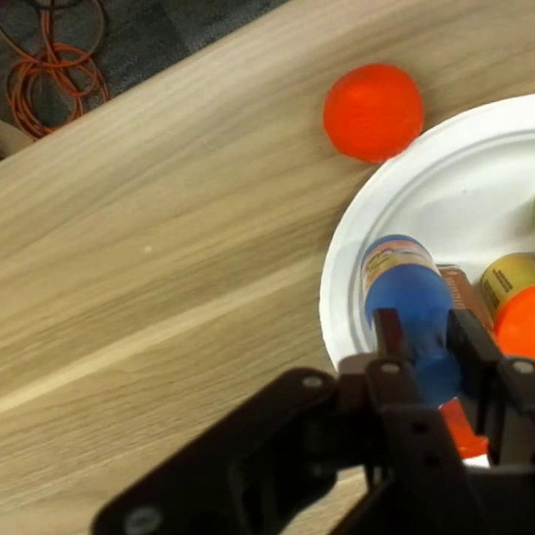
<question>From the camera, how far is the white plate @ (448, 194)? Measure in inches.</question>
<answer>11.4 in</answer>
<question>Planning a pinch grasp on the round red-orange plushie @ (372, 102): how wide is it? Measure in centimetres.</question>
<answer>4.4 cm</answer>
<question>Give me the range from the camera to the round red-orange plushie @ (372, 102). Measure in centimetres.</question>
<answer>23.0 cm</answer>
